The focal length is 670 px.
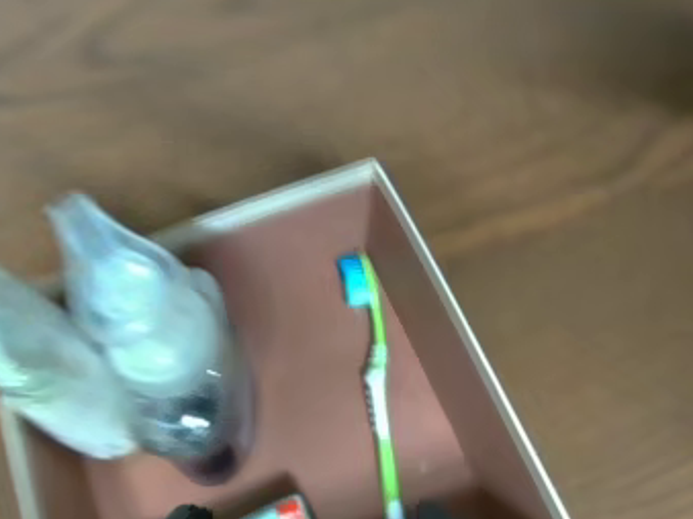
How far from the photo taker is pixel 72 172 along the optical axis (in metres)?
0.415

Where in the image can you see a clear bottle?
[146, 342]

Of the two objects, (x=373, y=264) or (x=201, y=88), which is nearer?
(x=373, y=264)

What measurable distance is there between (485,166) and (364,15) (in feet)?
0.474

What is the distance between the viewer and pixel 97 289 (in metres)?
0.203

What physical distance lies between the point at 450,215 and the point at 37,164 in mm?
263

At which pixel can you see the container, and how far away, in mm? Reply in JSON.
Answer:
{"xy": [293, 321], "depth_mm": 373}

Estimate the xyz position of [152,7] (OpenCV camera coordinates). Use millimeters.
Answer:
(-140, -181, 477)

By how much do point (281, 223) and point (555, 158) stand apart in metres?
0.195

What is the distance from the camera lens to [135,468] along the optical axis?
0.335 metres

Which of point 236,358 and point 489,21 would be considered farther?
point 489,21

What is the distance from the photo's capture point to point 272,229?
0.326m

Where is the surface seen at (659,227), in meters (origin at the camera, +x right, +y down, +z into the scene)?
(0.182, -0.018, 0.406)

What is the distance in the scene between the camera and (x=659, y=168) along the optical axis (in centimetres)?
42.4

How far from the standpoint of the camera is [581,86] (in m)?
0.451

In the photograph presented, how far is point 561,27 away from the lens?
0.473 metres

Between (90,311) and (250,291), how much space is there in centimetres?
17.7

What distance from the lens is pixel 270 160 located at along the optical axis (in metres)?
0.422

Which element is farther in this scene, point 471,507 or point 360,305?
point 360,305

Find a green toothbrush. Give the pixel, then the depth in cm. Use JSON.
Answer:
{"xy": [381, 423], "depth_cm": 34.6}
